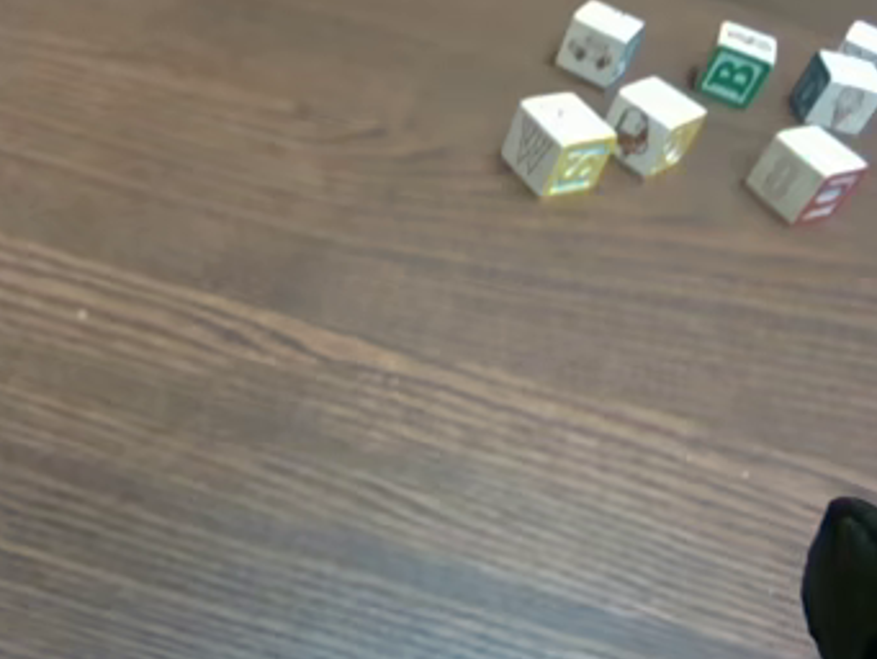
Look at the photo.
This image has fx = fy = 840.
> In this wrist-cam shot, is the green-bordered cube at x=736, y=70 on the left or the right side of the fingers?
right
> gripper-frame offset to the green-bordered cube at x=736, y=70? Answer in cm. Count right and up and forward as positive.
(+19.4, -3.4, +35.7)
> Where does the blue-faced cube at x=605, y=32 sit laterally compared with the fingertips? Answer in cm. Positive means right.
+12.0
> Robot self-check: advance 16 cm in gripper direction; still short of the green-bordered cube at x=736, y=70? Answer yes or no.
Yes
